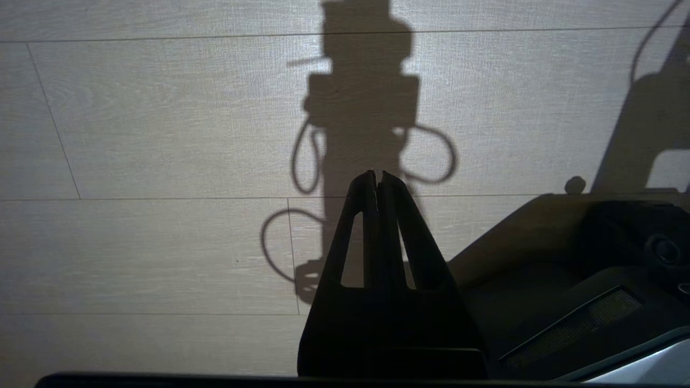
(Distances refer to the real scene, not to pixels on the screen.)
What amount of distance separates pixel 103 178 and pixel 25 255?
0.646 feet

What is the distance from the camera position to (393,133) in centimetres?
42.7

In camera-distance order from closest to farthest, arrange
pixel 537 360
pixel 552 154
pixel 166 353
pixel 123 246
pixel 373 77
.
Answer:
pixel 537 360 < pixel 373 77 < pixel 552 154 < pixel 123 246 < pixel 166 353

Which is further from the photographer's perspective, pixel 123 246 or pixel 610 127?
pixel 123 246

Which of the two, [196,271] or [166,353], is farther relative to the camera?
[166,353]

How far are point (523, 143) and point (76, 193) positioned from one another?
0.585m

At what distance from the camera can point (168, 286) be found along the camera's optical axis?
1.720ft

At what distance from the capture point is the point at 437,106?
1.358 feet

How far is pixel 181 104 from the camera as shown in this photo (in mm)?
419

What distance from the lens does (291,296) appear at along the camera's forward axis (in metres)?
0.524

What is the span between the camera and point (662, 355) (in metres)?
0.237

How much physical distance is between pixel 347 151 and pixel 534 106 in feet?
0.746

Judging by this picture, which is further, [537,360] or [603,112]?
[603,112]

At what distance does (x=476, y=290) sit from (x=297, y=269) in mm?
254

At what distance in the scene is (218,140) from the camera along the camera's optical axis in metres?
0.434

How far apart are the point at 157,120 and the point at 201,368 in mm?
422

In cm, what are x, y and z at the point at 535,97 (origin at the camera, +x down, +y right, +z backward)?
(-11.8, 22.2, -40.7)

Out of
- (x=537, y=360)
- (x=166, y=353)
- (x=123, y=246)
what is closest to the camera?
(x=537, y=360)

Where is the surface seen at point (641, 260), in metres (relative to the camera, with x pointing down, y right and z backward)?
(0.054, 0.262, -0.306)

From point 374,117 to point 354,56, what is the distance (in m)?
0.072

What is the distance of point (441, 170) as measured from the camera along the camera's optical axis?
44.4 centimetres

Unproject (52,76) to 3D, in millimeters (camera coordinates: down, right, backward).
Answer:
(-145, -347, -412)

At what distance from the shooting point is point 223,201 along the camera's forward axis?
466 millimetres
